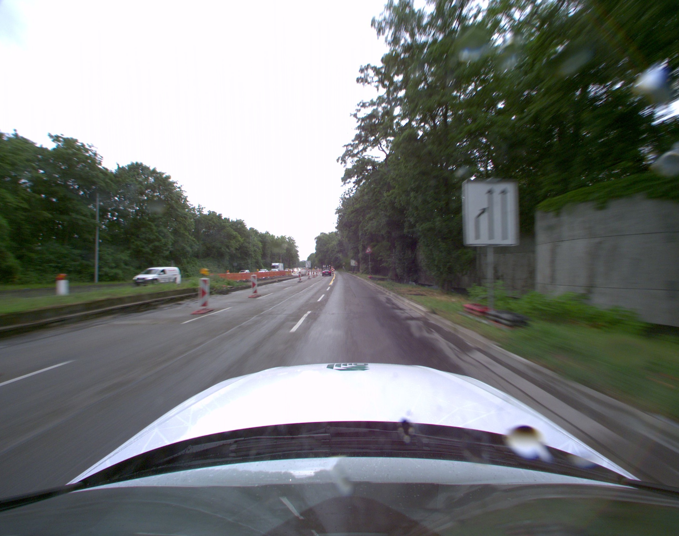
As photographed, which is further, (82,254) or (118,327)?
(82,254)

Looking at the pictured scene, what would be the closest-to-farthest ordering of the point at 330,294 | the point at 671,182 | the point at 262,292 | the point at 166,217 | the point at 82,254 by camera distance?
the point at 671,182 → the point at 330,294 → the point at 262,292 → the point at 82,254 → the point at 166,217

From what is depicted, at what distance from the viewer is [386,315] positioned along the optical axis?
807 centimetres

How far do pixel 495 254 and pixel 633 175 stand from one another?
8.76 metres

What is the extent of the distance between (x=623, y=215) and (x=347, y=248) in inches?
2845

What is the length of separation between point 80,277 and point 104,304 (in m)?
26.3

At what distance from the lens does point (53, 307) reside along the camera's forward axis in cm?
816

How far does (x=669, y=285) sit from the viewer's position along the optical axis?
21.5 ft

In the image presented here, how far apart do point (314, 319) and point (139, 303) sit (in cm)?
851

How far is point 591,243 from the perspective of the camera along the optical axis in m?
7.74

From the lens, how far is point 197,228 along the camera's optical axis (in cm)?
5188

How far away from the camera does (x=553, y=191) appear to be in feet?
35.2

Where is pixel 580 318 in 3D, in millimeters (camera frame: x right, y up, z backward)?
(5901, -1211, -6113)

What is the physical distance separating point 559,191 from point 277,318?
40.1 ft

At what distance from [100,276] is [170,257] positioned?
44.0 feet

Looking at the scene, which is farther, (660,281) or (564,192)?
(564,192)

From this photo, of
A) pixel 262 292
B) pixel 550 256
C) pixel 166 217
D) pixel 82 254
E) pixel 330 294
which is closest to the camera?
pixel 550 256

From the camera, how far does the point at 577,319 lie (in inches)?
231

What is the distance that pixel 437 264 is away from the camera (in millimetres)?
14262

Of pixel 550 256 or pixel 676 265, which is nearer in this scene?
pixel 676 265

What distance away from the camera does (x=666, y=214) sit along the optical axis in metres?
6.56

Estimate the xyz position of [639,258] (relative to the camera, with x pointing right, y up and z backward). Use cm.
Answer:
(835, 27, -690)

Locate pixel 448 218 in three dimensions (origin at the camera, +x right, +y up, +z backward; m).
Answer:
(5.72, 2.55, -13.23)
